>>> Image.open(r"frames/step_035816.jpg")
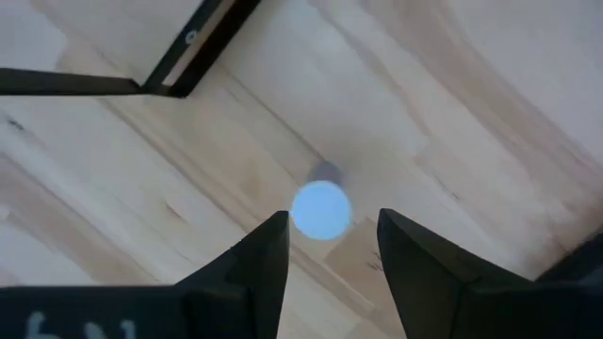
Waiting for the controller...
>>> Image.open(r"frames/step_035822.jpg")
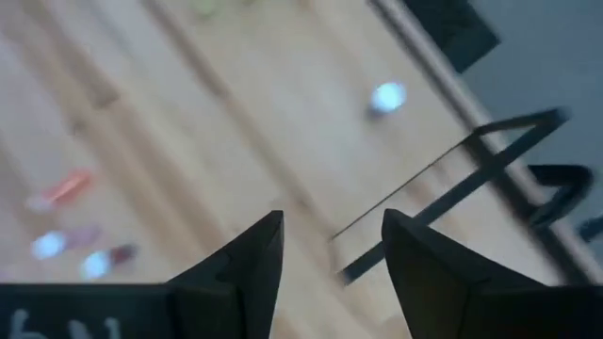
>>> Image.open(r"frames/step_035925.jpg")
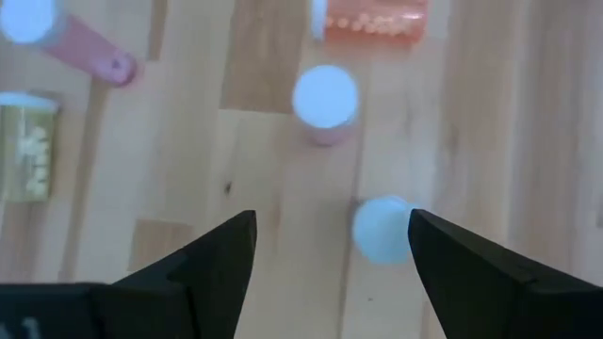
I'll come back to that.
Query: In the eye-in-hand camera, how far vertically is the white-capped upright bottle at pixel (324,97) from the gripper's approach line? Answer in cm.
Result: I'd say 4.0cm up.
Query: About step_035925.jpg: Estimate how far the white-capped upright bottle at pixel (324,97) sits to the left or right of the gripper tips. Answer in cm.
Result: About 0.3cm to the left, I think.
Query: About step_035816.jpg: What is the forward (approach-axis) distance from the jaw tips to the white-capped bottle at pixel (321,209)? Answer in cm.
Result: Approx. 2.4cm.
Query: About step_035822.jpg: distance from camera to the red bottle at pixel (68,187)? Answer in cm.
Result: 40.2cm from the camera.
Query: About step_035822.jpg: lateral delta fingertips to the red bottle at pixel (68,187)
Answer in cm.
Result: Close to 32.5cm to the left.
